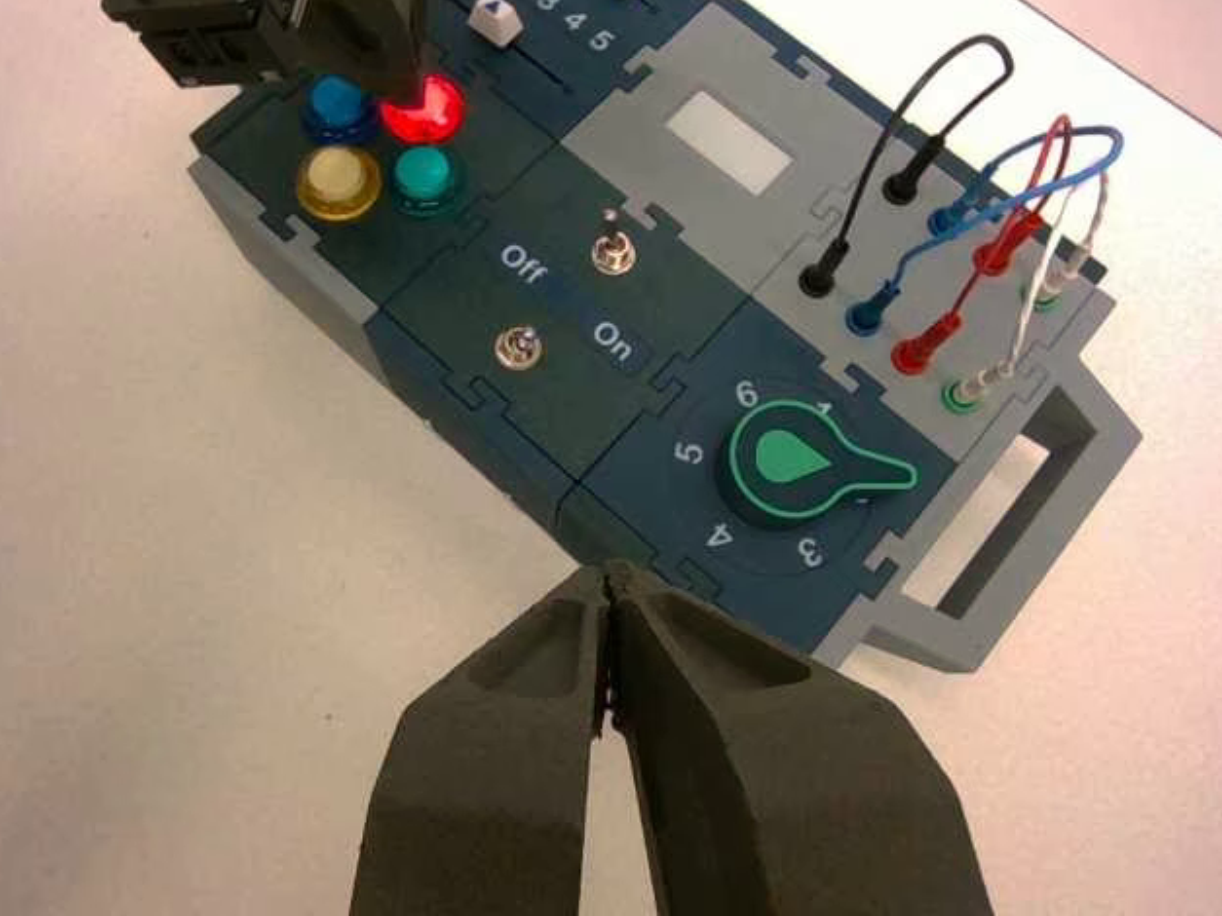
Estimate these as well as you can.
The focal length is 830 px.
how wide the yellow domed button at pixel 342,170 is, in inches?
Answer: I'd put it at 1.2 in.
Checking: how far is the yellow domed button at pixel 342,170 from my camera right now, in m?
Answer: The depth is 0.319 m.
